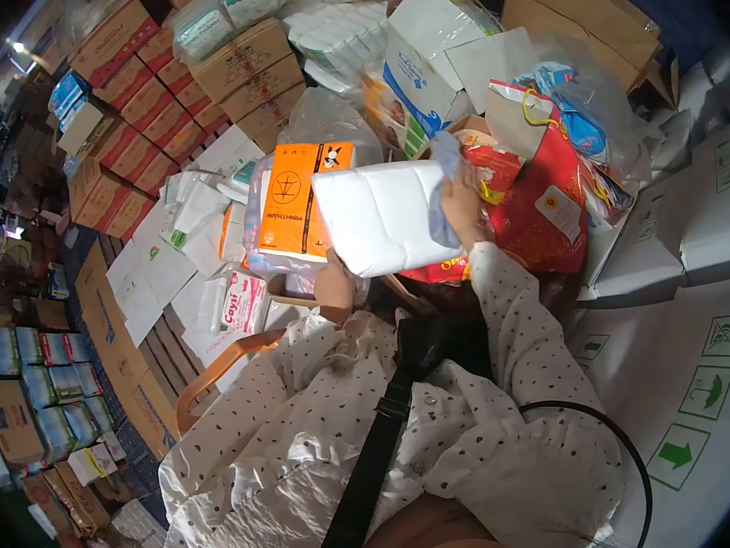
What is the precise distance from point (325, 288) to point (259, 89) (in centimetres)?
117.3

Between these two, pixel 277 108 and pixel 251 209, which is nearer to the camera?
pixel 251 209

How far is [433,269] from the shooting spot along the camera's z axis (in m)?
0.579

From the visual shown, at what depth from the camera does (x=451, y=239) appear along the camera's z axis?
480 millimetres

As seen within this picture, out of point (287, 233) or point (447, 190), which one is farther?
point (287, 233)

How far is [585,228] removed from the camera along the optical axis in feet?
1.591

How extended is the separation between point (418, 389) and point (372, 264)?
0.260 meters

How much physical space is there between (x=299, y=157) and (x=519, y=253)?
1.839ft

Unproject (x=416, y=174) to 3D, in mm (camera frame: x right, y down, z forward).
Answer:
(97, -187, 500)

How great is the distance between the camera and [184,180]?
1.343 m

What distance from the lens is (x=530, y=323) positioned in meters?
0.307

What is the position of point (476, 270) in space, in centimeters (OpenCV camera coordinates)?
(17.3, -0.5, 41.1)

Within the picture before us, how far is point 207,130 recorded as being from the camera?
1604mm

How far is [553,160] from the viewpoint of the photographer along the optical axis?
46.6 centimetres

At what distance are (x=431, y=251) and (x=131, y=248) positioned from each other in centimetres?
222.2

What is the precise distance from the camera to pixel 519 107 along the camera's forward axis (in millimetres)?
492

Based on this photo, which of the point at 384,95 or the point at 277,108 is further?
the point at 277,108

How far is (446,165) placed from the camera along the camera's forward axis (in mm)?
494

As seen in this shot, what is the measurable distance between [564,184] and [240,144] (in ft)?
5.839

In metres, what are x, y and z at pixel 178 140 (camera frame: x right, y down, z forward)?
(-1.279, -0.905, 1.433)

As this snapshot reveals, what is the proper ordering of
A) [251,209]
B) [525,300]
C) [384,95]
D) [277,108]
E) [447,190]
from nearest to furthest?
[525,300] → [447,190] → [251,209] → [384,95] → [277,108]

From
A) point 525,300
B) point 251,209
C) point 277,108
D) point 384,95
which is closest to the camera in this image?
point 525,300

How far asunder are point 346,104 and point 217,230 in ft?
2.943
